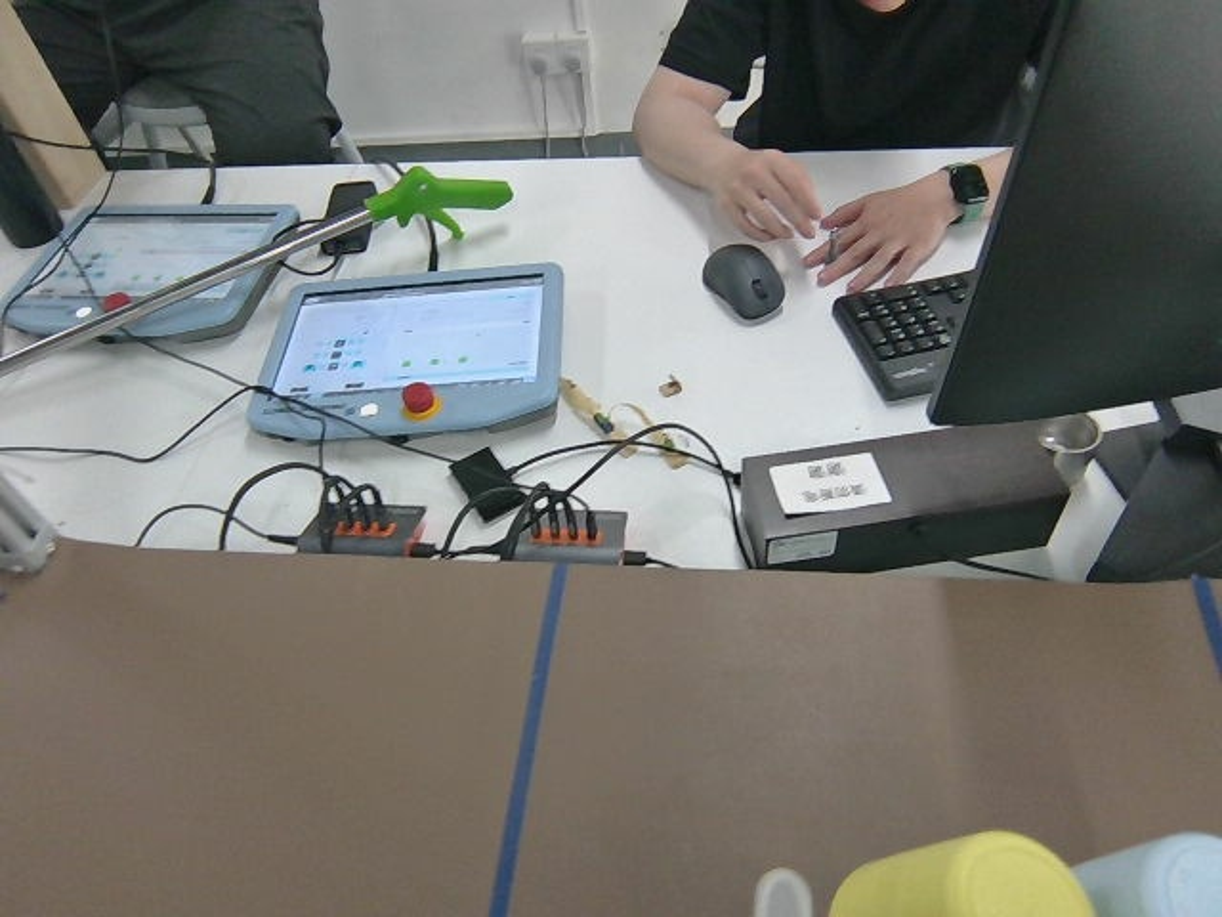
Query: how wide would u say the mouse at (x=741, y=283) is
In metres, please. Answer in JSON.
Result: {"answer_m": 0.064}
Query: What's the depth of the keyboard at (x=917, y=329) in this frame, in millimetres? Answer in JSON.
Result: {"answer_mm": 838}
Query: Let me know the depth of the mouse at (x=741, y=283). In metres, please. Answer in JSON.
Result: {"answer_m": 0.893}
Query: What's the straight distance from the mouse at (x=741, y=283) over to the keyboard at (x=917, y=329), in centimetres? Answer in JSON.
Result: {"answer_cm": 17.6}
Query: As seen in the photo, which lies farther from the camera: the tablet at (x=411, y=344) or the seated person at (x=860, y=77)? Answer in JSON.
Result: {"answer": "seated person"}
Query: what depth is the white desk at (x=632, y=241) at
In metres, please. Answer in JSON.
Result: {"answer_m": 1.000}
